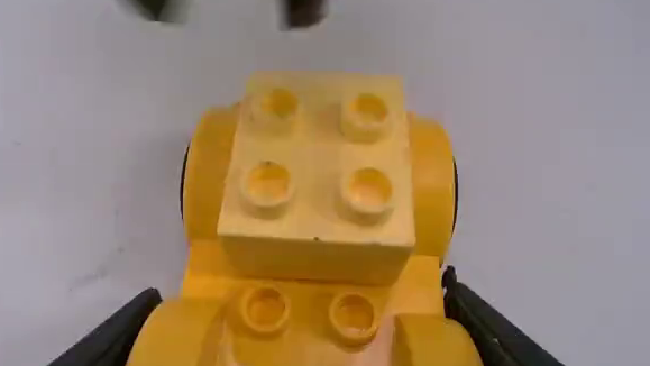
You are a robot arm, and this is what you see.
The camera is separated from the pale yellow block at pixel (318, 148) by 3.1 inches.
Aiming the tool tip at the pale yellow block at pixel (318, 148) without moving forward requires 0.1 inches right and 1.5 inches up.
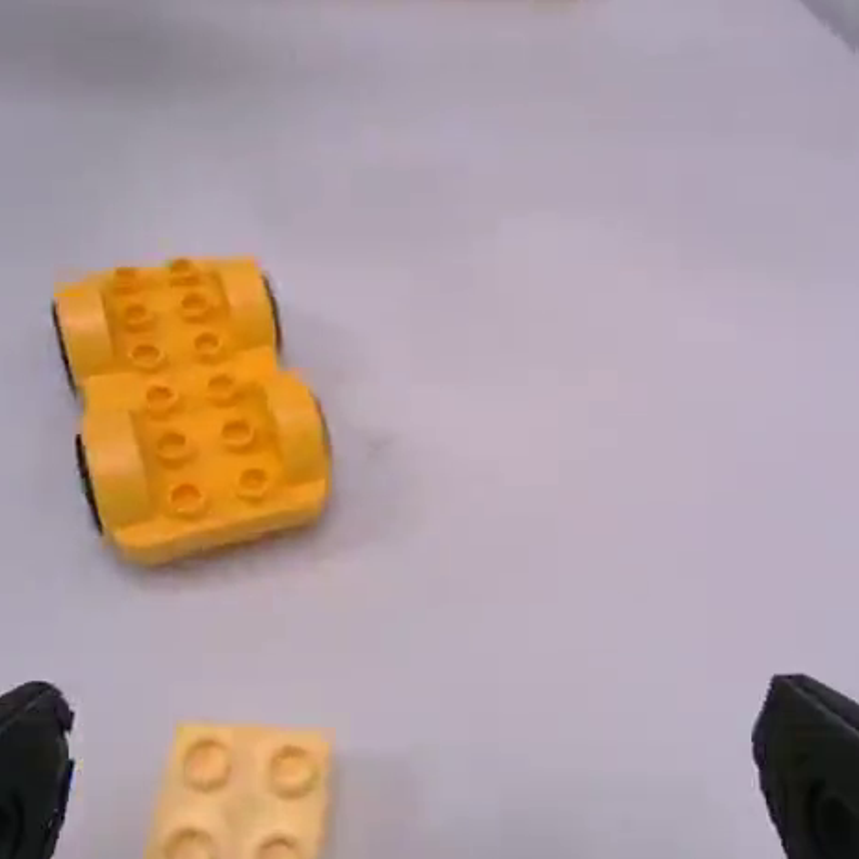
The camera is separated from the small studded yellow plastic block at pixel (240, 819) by 5.3 inches.
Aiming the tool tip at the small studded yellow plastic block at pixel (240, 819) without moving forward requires 1.3 inches left and 1.9 inches down.
